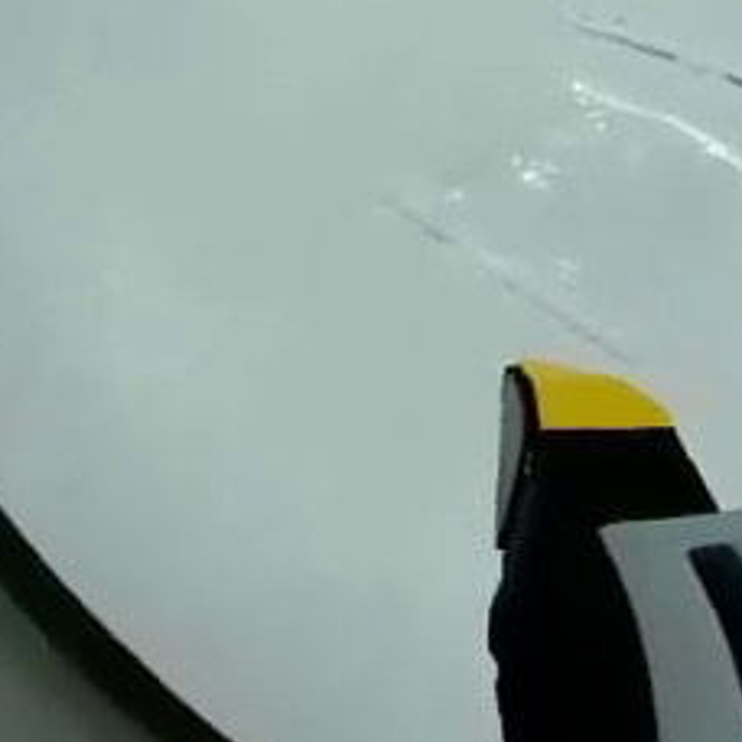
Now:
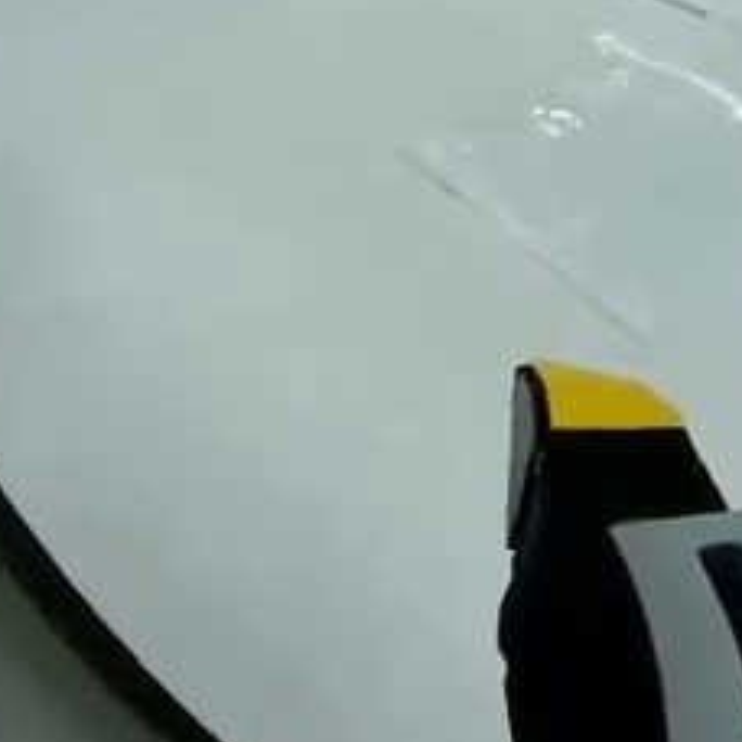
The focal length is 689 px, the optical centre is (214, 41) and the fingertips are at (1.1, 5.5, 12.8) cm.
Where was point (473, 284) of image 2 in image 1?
[462, 319]
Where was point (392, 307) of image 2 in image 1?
[384, 343]
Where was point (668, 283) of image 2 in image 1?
[650, 307]
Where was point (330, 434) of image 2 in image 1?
[329, 460]
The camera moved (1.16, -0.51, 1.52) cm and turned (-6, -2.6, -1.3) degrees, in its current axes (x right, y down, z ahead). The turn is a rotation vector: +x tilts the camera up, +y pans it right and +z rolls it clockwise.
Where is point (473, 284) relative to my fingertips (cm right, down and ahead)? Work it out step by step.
In image 1: (462, 319)
Lens distortion: too large to triangulate
Depth by eye ≈ 26.9 cm
Right of the camera ≈ 11.2 cm
Down from the camera ≈ 10.5 cm
Offset = (right, down, depth) - fingertips = (11.2, 10.5, 26.9) - (1.1, 5.5, 12.8) = (10.1, 5.0, 14.1) cm
Would closing now pinch that exact spot? no
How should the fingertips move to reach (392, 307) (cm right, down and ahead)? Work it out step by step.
In image 1: (384, 343)
Lens distortion: too large to triangulate
Depth by eye ≈ 26.3 cm
Right of the camera ≈ 7.4 cm
Down from the camera ≈ 11.0 cm
Offset = (right, down, depth) - fingertips = (7.4, 11.0, 26.3) - (1.1, 5.5, 12.8) = (6.3, 5.5, 13.5) cm
Would closing now pinch that exact spot? no
